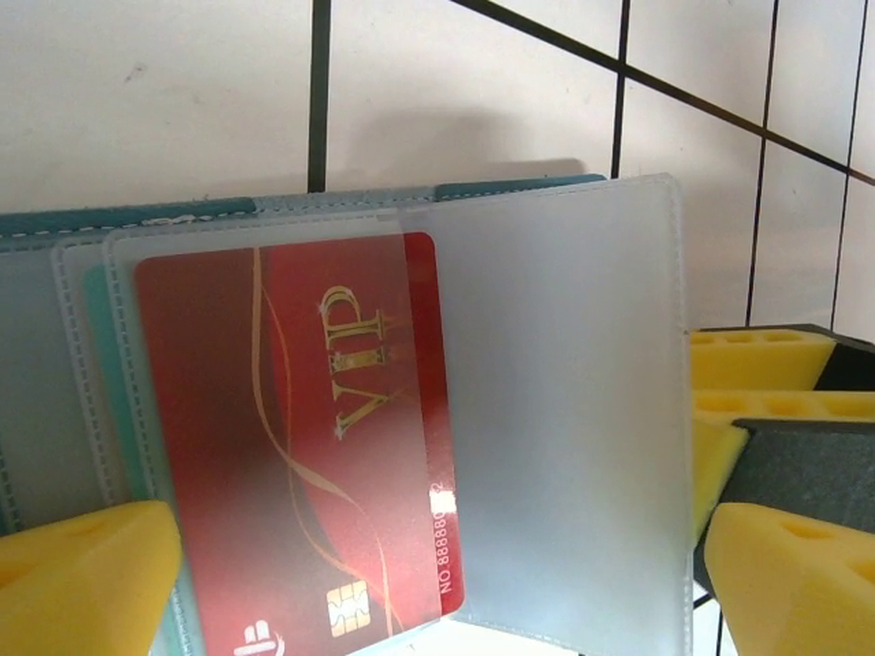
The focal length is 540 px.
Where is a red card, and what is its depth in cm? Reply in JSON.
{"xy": [300, 450], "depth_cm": 9.5}
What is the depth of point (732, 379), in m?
0.160
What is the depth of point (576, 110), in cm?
15.6
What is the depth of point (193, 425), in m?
0.086
